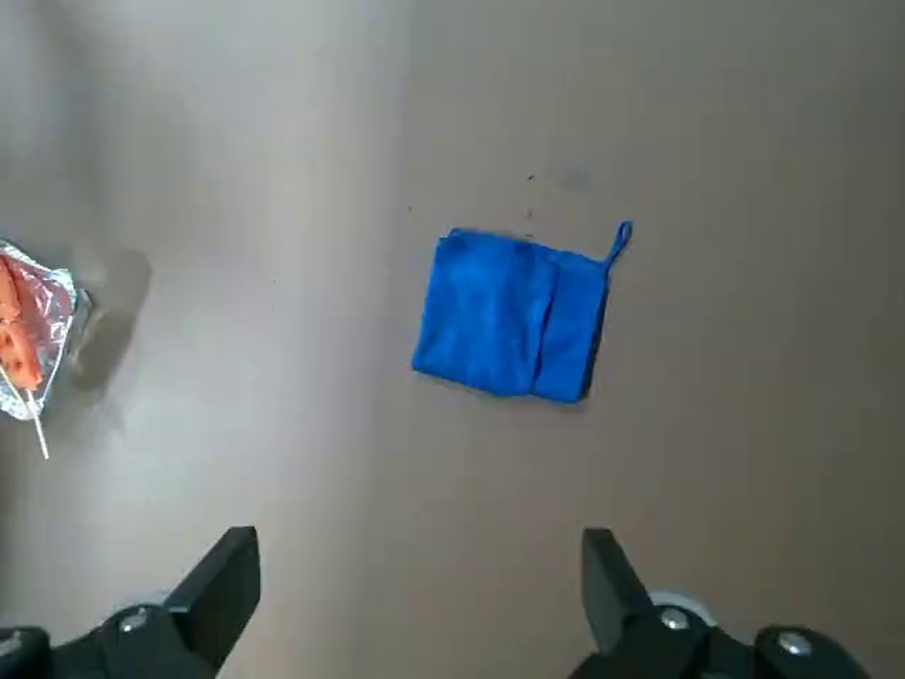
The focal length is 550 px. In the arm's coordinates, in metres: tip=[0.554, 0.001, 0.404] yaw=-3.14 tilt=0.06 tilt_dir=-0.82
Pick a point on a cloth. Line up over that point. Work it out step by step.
Cloth: pixel (514, 307)
Spot straight below the gripper: (462, 368)
Offset right in the picture ~ 0.051 m
Offset up in the picture ~ 0.060 m
Picture right, in the arm's axes = (cos(yaw), sin(yaw)) = (cos(-3.14), sin(-3.14)) = (-1.000, -0.002)
Picture up, in the arm's axes = (-sin(yaw), cos(yaw)) = (0.002, -1.000)
Move = offset right * picture right + offset up * picture up = 0.051 * (-1.000, -0.002) + 0.060 * (0.002, -1.000) = (-0.051, -0.060) m
Goal = tip + move = (0.554, 0.001) + (-0.051, -0.060) = (0.503, -0.059) m
Distance to move = sqrt((-0.051)**2 + (-0.060)**2) = 0.079 m
Lined up before the move (within 0.02 m)? 0.079 >= 0.02, so no
